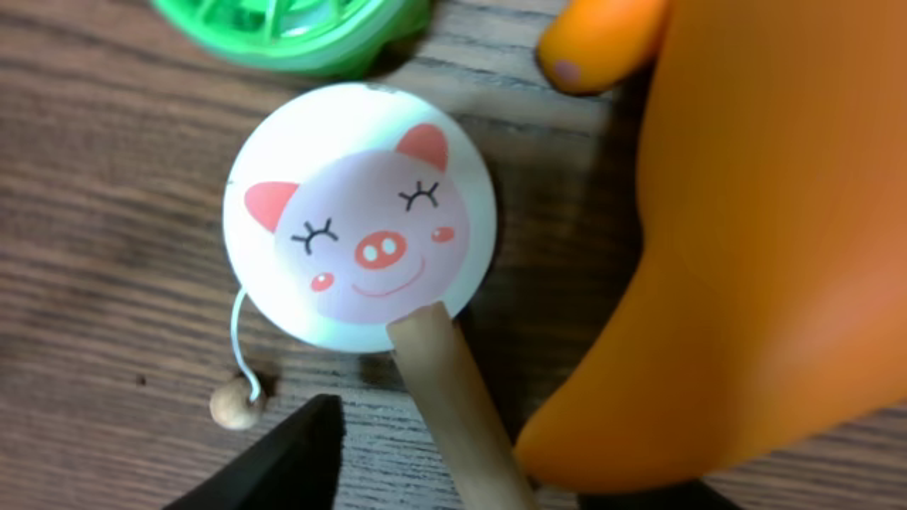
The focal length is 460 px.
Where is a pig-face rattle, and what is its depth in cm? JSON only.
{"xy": [360, 218], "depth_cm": 8.1}
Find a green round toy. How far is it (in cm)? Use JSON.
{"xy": [316, 37], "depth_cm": 7.1}
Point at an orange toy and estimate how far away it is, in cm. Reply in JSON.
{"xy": [747, 353], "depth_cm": 5.1}
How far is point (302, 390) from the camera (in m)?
0.110
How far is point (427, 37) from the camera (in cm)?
9.1
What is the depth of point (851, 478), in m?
0.102
